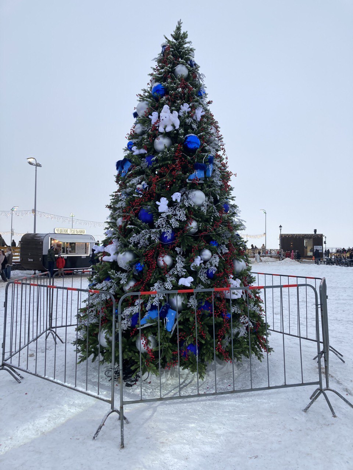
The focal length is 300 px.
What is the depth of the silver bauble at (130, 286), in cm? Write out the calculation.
Edges: (123, 290), (136, 281)
Actual span ≈ 21.7 cm
Span in the image = sqrt((136 - 123)^2 + (290 - 281)^2) = 16 px
Distance from the camera = focal length * actual span / span in the image = 300 * 21.7 / 16 = 406.9 cm
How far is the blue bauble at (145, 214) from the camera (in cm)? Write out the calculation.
Edges: (146, 207), (146, 223)
Actual span ≈ 23.4 cm
Span in the image = 223 - 207 = 16 px
Distance from the camera = focal length * actual span / span in the image = 300 * 23.4 / 16 = 438.8 cm
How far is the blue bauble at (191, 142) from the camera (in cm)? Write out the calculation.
Edges: (192, 133), (192, 151)
Actual span ≈ 25.5 cm
Span in the image = 151 - 133 = 18 px
Distance from the camera = focal length * actual span / span in the image = 300 * 25.5 / 18 = 425.0 cm
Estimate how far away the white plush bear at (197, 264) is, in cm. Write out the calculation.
Edges: (200, 257), (191, 269)
Actual span ≈ 21.0 cm
Span in the image = sqrt((200 - 191)^2 + (269 - 257)^2) = 15 px
Distance from the camera = focal length * actual span / span in the image = 300 * 21.0 / 15 = 420.0 cm
